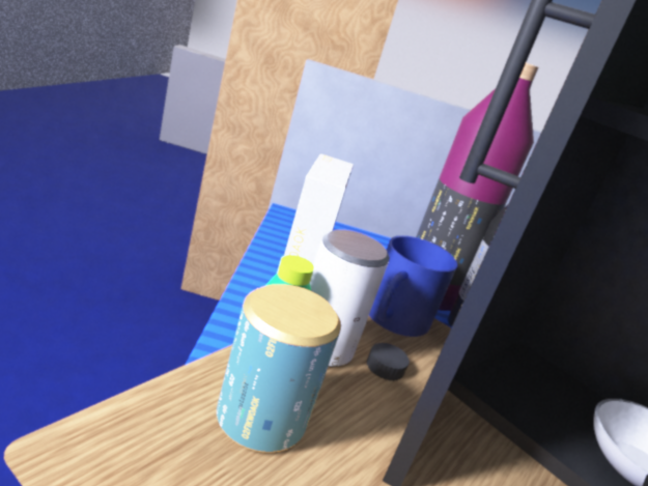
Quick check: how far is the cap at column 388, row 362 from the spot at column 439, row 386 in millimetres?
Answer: Roughly 164 mm.
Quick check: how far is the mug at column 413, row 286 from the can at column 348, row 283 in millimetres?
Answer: Roughly 132 mm.
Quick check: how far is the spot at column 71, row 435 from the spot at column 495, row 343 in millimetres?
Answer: Roughly 415 mm.
